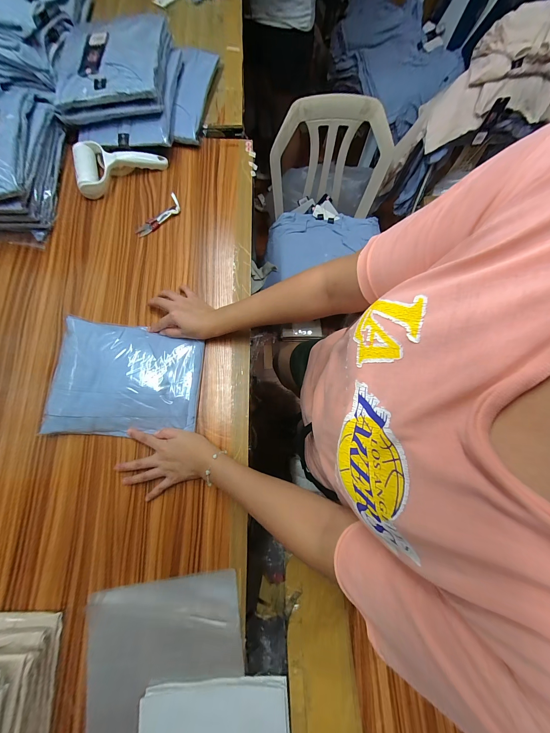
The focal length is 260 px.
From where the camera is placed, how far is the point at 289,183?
1.24 meters

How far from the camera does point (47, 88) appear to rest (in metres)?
0.52

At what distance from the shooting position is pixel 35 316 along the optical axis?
51.7cm

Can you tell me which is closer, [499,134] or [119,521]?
[119,521]

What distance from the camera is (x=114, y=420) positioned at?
1.477 feet

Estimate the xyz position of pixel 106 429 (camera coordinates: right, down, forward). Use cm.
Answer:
(-29.7, 11.0, 45.5)

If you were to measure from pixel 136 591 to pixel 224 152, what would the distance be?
902 mm

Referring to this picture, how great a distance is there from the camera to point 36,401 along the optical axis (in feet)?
1.60

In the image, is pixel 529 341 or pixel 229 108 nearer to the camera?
pixel 529 341

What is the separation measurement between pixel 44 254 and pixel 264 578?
788 millimetres

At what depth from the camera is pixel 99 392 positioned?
44.1 cm

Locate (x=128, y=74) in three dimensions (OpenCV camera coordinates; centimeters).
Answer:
(-29.2, -58.2, 50.3)

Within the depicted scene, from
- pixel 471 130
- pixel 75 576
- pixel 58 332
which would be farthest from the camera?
pixel 471 130

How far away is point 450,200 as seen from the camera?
0.21 metres

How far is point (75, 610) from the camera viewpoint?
403 mm

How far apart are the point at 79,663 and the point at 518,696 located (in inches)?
21.92

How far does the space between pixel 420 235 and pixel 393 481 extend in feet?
0.69

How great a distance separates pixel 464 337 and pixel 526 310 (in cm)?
3.3

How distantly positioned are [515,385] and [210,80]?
90.4cm

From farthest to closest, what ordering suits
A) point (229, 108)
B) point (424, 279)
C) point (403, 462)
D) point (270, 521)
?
point (229, 108) > point (270, 521) > point (424, 279) > point (403, 462)

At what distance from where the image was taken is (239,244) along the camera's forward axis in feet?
1.84

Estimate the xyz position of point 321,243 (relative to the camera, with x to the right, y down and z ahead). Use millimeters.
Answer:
(191, -513, 1066)

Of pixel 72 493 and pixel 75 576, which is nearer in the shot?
pixel 75 576
